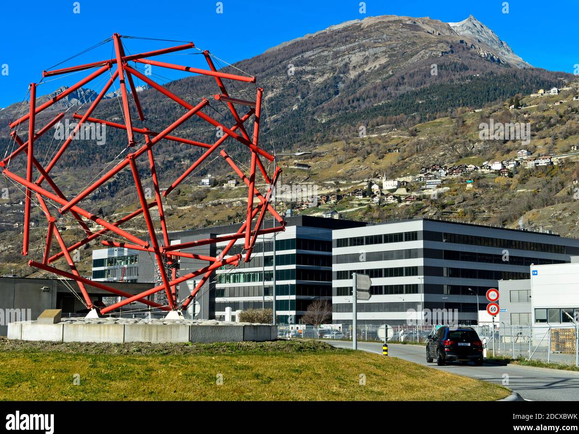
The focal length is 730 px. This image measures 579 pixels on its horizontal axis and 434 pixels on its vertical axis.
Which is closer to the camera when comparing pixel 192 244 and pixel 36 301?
pixel 192 244

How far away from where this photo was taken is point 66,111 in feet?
111

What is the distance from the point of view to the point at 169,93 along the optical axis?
3214 centimetres

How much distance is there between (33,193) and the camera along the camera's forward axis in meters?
34.7

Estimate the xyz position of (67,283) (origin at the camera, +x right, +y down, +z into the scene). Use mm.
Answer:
(-18095, 5409, 59900)

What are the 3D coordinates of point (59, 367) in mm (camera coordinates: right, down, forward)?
(-5686, 3716, 18160)

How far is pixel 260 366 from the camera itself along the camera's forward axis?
807 inches

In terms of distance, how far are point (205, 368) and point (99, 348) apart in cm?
736

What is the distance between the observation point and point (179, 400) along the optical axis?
15423 millimetres

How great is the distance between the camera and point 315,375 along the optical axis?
64.7ft

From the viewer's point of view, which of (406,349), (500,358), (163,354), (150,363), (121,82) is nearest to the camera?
(150,363)

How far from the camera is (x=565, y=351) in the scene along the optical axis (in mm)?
46829

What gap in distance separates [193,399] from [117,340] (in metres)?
12.4

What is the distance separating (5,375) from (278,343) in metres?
13.1

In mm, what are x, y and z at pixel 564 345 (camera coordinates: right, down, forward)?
(17876, 8351, 47516)

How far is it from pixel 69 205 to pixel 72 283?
36.5 meters

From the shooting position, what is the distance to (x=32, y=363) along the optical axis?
1888cm

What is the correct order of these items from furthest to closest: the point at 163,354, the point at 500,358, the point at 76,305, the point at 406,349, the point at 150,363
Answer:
the point at 76,305, the point at 406,349, the point at 500,358, the point at 163,354, the point at 150,363

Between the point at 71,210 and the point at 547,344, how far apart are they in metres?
36.5

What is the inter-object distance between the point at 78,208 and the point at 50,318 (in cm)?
501

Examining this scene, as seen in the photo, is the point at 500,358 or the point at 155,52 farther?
the point at 500,358

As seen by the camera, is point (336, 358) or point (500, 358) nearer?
point (336, 358)

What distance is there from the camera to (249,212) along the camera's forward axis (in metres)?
33.3
